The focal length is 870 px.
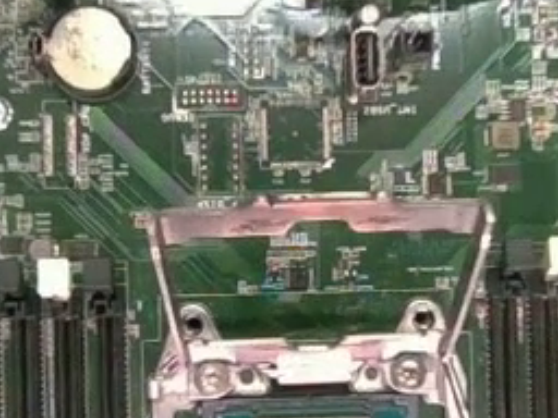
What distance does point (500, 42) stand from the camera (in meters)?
0.21

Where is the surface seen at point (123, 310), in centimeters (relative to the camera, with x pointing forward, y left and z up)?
(20.8, 3.8, -2.5)

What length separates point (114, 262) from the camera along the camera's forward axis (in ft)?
0.69

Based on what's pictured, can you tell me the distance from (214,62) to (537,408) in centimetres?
11.5

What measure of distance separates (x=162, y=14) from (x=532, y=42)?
92 mm

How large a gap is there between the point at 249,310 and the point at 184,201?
3.1 cm

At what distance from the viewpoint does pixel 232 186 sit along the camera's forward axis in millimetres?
212

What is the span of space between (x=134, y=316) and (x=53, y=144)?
4.6cm

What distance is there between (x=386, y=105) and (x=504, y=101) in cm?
2.9

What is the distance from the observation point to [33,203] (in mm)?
211

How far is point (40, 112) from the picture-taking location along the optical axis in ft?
0.70

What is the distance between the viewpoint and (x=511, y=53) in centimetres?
21.5

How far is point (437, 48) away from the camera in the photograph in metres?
0.21

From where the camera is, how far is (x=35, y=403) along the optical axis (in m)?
0.20

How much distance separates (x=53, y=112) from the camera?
0.696ft

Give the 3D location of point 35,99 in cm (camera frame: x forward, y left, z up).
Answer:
(21.2, 5.9, 2.7)

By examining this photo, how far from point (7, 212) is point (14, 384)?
4.2cm

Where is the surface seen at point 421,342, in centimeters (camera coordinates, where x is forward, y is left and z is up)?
(20.8, -3.5, -3.3)
